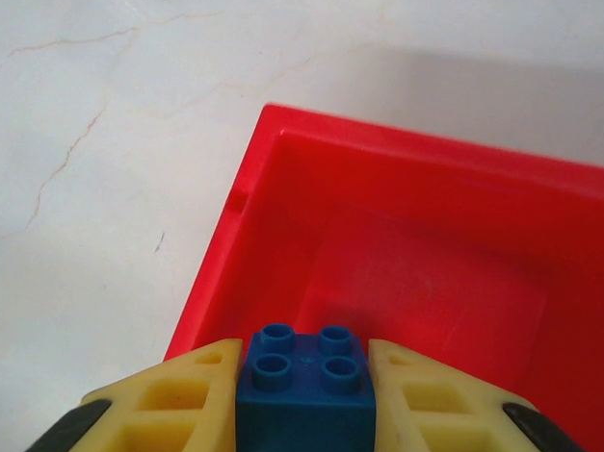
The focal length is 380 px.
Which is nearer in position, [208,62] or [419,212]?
[419,212]

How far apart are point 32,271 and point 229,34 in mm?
208

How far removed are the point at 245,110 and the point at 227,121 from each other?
0.50 inches

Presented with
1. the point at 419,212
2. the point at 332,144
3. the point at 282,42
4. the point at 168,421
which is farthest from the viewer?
the point at 282,42

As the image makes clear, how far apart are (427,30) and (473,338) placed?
0.154 m

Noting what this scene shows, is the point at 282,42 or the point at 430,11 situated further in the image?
the point at 282,42

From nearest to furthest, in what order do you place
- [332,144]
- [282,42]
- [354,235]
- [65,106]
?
1. [332,144]
2. [354,235]
3. [282,42]
4. [65,106]

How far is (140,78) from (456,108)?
205 mm

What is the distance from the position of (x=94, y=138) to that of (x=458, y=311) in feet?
0.829

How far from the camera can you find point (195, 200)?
0.731 feet

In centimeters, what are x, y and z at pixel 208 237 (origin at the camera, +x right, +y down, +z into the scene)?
(-5.3, 0.6, 21.5)

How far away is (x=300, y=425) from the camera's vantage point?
0.237 feet

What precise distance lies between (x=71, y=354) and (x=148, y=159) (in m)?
0.130

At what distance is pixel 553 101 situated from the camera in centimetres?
17.0

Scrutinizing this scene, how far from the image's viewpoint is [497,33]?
0.184 meters

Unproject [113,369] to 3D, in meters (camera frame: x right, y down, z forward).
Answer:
(-0.110, 0.084, 0.219)

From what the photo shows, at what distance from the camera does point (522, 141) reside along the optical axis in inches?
6.71

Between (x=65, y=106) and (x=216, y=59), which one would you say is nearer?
(x=216, y=59)

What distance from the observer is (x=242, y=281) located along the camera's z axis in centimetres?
13.3

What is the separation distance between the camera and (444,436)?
59 millimetres

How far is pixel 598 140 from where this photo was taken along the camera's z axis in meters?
0.161

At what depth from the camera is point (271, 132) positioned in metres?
0.125

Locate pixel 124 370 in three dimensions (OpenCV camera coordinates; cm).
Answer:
(-10.2, 8.4, 21.6)
